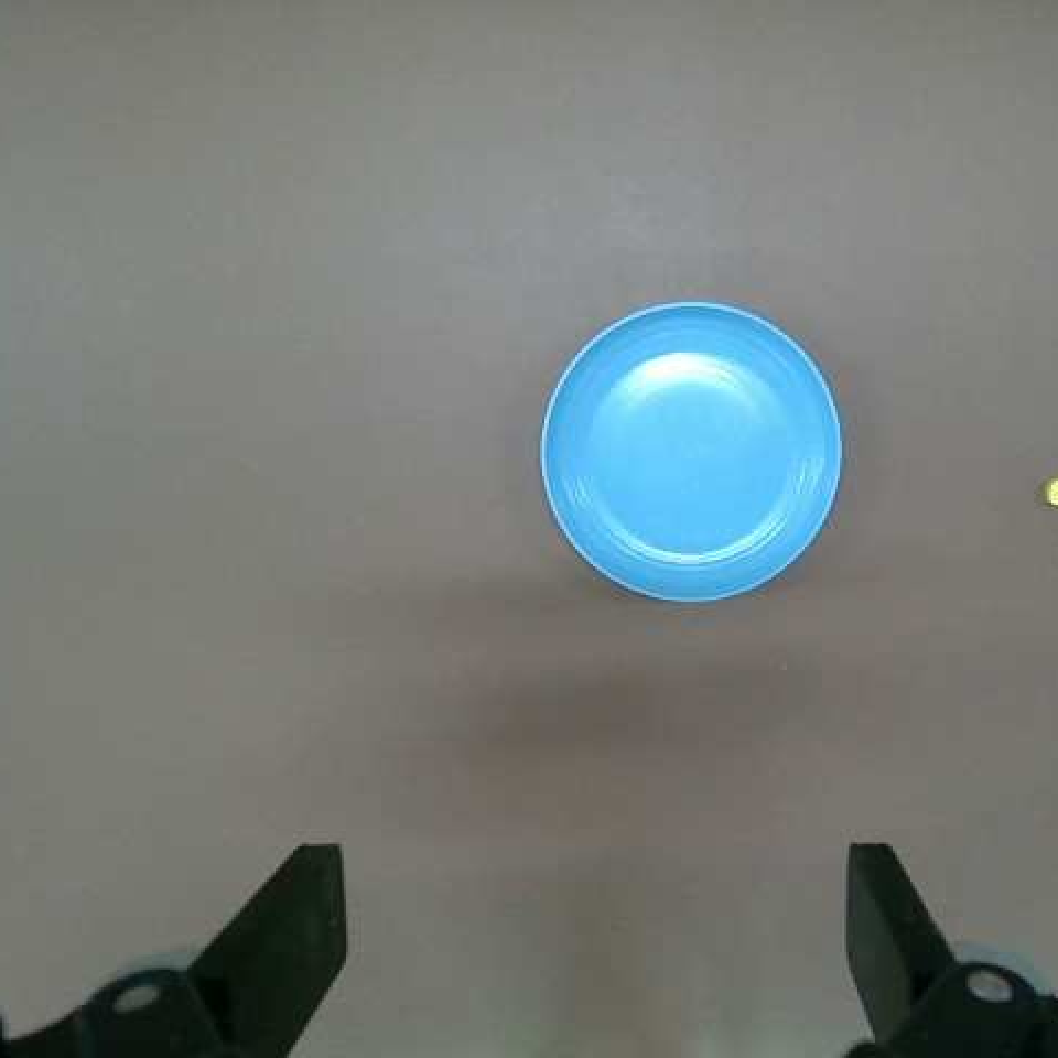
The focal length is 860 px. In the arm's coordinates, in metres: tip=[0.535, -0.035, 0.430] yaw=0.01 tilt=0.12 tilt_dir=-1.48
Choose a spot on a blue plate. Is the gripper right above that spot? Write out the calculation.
Blue plate: pixel (693, 430)
Spot straight below the gripper: (631, 499)
Offset right in the image ≈ 0.042 m
Offset up in the image ≈ 0.047 m
Image right, in the arm's axes = (cos(yaw), sin(yaw)) = (cos(0.01), sin(0.01)) = (1.000, 0.010)
Image up, in the arm's axes = (-sin(yaw), cos(yaw)) = (-0.010, 1.000)
Move = offset right × image right + offset up × image up = 0.042 × (1.000, 0.010) + 0.047 × (-0.010, 1.000) = (0.042, 0.047) m
Target = tip + move = (0.535, -0.035) + (0.042, 0.047) = (0.577, 0.012) m
Distance to move = √(0.042² + 0.047²) = 0.063 m
Lined up (within 0.02 m)? 0.063 ≥ 0.02, so no
